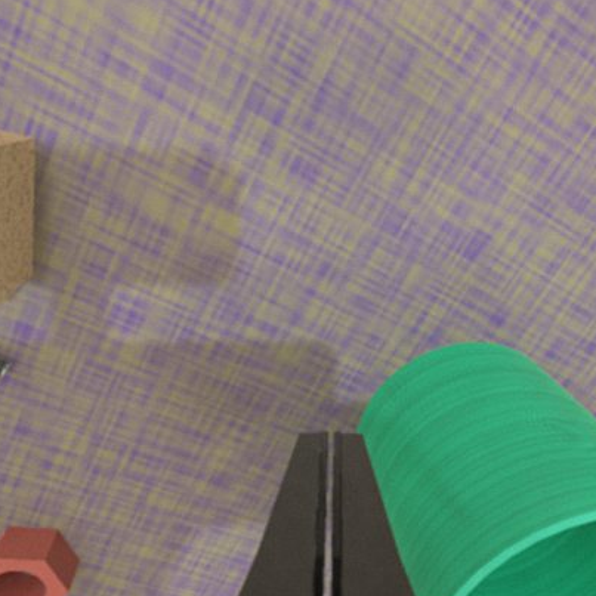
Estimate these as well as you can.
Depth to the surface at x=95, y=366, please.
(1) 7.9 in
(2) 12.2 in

(1)

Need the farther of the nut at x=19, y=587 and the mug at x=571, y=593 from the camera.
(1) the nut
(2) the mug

(1)

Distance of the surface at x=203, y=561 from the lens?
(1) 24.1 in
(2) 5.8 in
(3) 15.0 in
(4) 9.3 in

(4)

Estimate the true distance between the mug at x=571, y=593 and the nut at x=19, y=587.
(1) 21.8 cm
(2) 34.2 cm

(1)

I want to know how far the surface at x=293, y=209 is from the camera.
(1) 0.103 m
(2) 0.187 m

(2)

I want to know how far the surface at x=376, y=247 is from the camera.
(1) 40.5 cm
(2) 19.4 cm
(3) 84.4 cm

(2)

